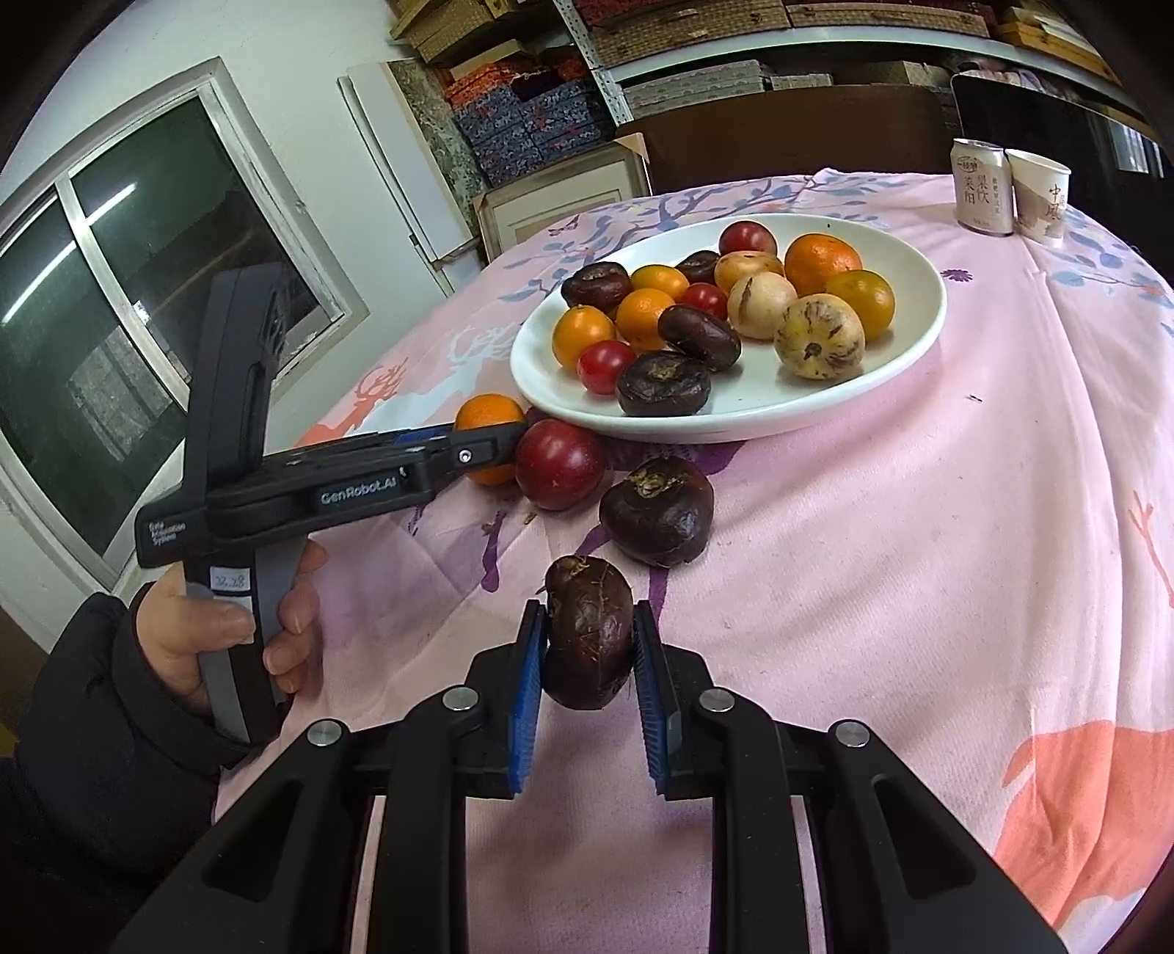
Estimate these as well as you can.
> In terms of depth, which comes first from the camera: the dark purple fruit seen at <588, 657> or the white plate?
The dark purple fruit
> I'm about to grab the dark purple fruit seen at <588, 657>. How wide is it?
2.0 cm
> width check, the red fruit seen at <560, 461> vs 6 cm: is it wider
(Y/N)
N
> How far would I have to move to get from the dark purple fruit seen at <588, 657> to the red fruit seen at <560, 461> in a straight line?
9.7 cm
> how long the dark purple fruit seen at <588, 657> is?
3.9 cm
